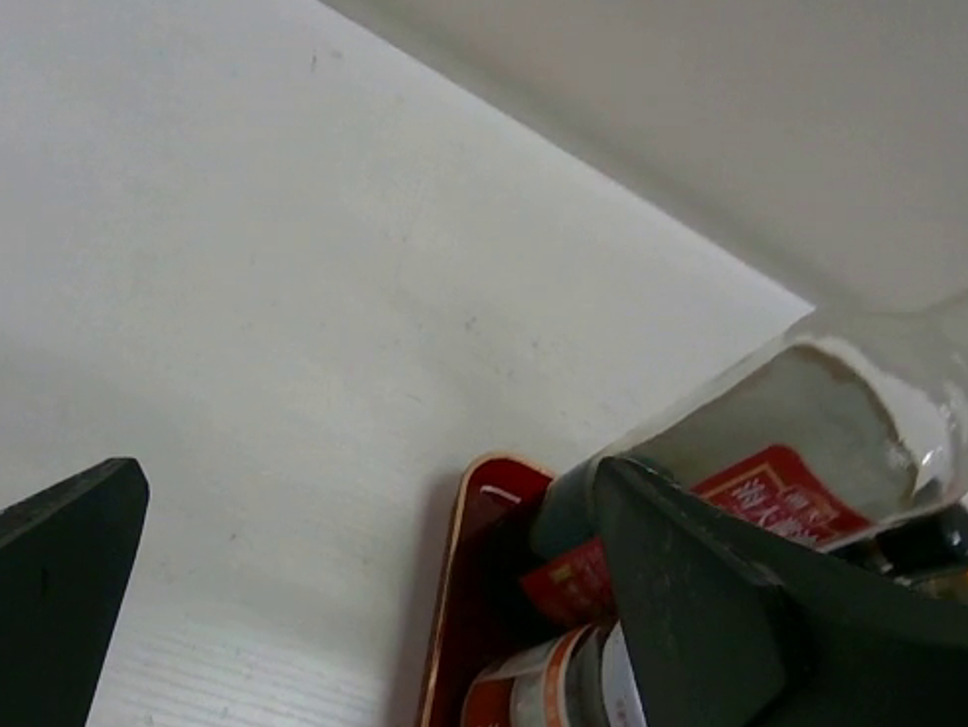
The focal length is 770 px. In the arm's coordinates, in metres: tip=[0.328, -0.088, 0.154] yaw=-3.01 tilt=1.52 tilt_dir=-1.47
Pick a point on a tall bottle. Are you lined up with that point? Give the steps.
Tall bottle: at (854, 423)
Spot straight below the gripper: (162, 669)
Offset right in the image ≈ 0.131 m
Offset up in the image ≈ 0.038 m
Image right, in the arm's axes = (cos(yaw), sin(yaw)) = (cos(-3.01), sin(-3.01)) = (-0.991, -0.131)
Image up, in the arm's axes = (-sin(yaw), cos(yaw)) = (0.131, -0.991)
Move = offset right * image right + offset up * image up = 0.131 * (-0.991, -0.131) + 0.038 * (0.131, -0.991) = (-0.125, -0.055) m
New position = tip + move = (0.328, -0.088) + (-0.125, -0.055) = (0.203, -0.143) m
Length of the move = sqrt((-0.125)^2 + (-0.055)^2) = 0.137 m
Lined up (within 0.02 m)? 0.137 >= 0.02, so no
